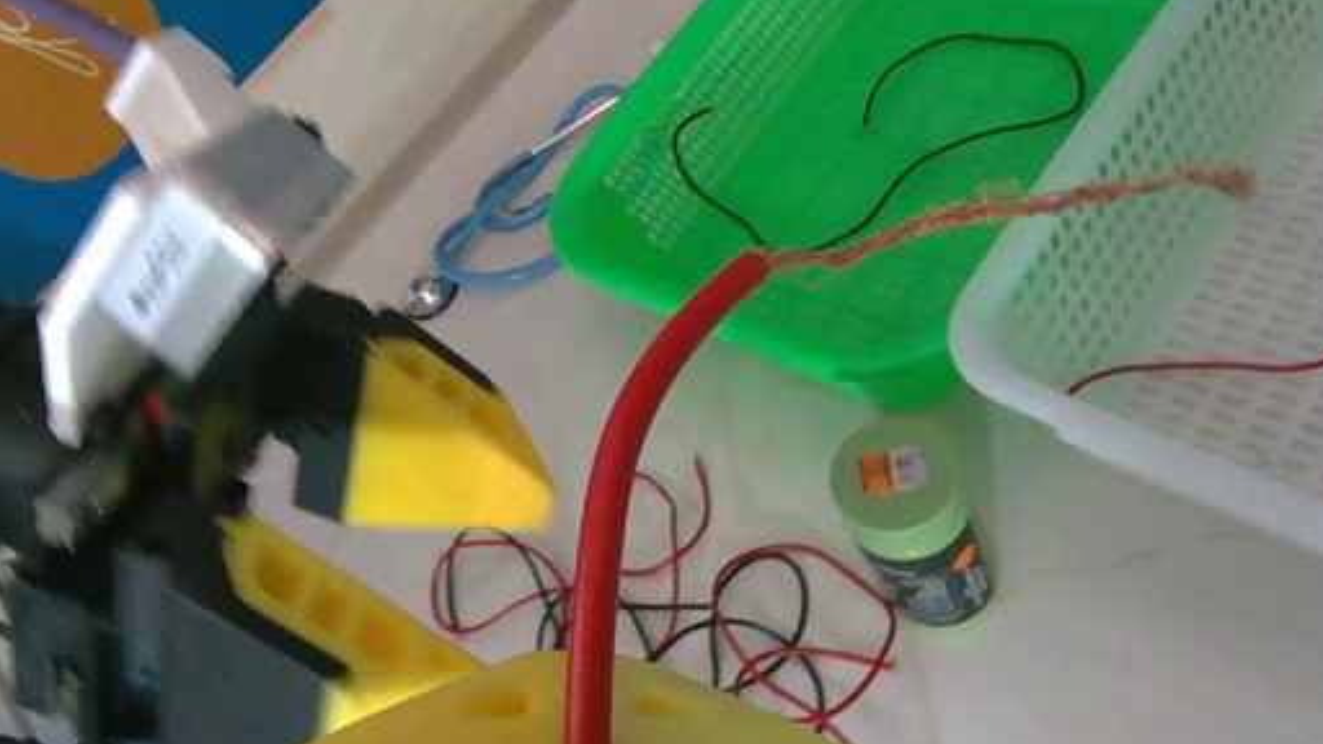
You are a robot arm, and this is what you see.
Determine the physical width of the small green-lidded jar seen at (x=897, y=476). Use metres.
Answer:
Looks like 0.044 m.
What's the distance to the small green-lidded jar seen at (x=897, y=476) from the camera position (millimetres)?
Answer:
The camera is 383 mm from the small green-lidded jar seen at (x=897, y=476).
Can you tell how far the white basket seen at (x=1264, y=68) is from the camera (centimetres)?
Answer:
Somewhere near 48.8 cm.
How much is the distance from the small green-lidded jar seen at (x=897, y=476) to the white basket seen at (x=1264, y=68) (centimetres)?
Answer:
Roughly 30.0 cm.
